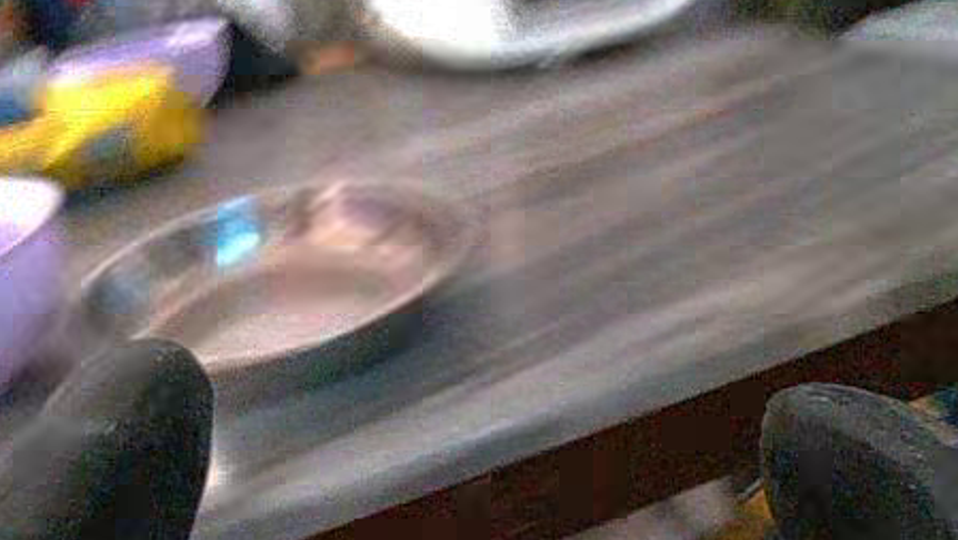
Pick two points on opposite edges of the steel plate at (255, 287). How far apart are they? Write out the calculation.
Real span ≈ 15.2 cm
Endpoints: (74, 310), (462, 262)
Span in the image = √((462 − 74)² + (310 − 262)²) = 391 px
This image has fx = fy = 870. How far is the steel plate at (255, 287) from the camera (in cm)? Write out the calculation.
Distance from the camera = focal length × real span ÷ span in the image = 870 × 15.2 ÷ 391 = 33.8 cm
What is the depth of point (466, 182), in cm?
46.2
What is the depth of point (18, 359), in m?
0.32
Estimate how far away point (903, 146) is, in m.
0.41
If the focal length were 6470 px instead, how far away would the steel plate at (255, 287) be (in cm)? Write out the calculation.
Distance from the camera = focal length × real span ÷ span in the image = 6470 × 15.2 ÷ 391 = 251.5 cm
